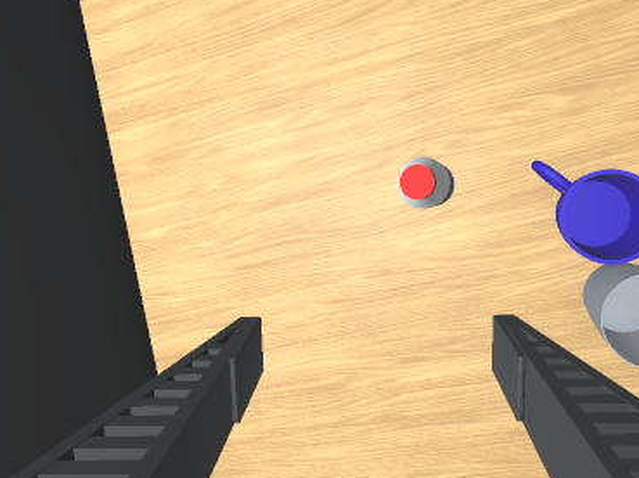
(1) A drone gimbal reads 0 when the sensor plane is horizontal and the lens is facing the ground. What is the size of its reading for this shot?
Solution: 20 degrees
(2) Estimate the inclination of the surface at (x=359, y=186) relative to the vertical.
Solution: 90 degrees
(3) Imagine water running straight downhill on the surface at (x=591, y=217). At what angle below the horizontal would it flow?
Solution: 0 degrees
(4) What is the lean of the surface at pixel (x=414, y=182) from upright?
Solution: 90 degrees
